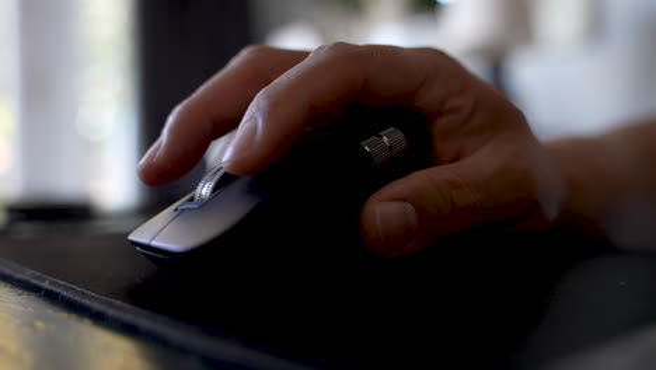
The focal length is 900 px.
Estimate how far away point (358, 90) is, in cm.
31.1
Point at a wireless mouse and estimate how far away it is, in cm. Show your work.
Location: (293, 194)
Edges: (147, 255), (428, 135)
Apparent size = √((428 - 147)² + (255 - 135)²) = 306 px
Physical size ≈ 9.5 cm
Depth = focal length × physical size / apparent size = 900 × 9.5 / 306 = 27.9 cm
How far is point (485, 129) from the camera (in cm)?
34.1
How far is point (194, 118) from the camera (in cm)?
34.7
